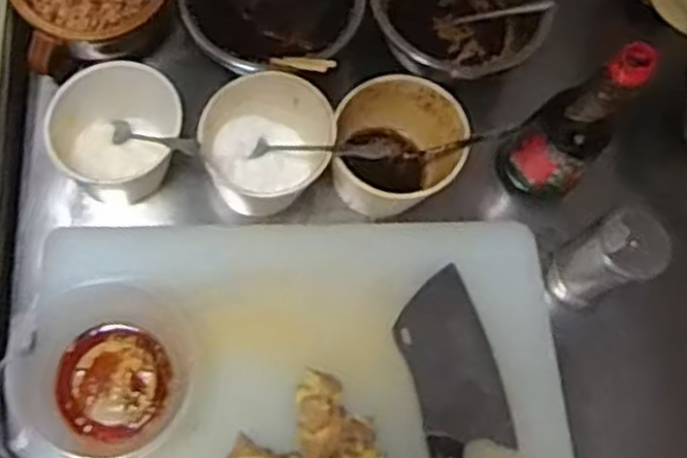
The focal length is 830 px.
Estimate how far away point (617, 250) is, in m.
0.697
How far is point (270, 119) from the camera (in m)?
0.711
